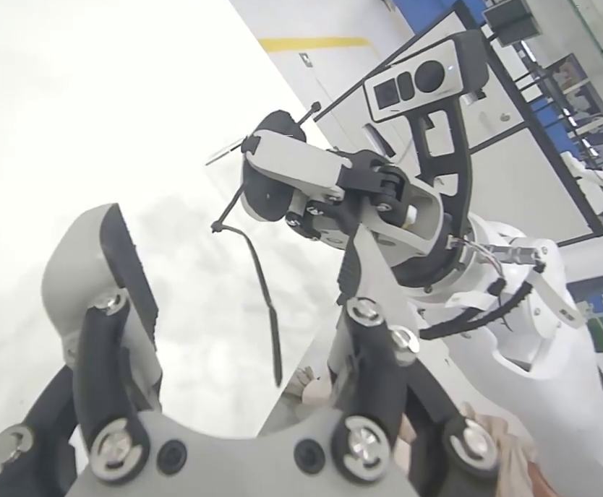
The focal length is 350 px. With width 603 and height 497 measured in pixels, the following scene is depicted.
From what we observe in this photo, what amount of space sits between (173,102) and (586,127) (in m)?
4.451

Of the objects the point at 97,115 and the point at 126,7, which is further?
the point at 126,7

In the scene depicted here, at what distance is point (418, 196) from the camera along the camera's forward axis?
0.222 metres

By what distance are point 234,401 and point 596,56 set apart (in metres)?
4.782

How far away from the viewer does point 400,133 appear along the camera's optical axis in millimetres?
996

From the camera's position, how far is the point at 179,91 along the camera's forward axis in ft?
1.095

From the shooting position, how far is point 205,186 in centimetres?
31.6

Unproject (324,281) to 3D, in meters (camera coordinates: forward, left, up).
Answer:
(0.396, -0.024, -0.037)

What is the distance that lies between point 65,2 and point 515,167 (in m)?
1.050

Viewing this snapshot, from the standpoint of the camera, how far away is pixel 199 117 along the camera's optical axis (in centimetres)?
34.3

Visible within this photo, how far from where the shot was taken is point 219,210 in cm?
31.8

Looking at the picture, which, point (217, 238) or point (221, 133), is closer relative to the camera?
point (217, 238)

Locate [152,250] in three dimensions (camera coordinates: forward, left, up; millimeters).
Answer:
(252, 123, -2)

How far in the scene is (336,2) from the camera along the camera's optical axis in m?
2.601

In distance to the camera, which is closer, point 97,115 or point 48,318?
point 48,318

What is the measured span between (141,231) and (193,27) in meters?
0.310

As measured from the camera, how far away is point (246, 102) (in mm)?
413

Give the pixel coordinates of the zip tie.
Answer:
(263, 285)
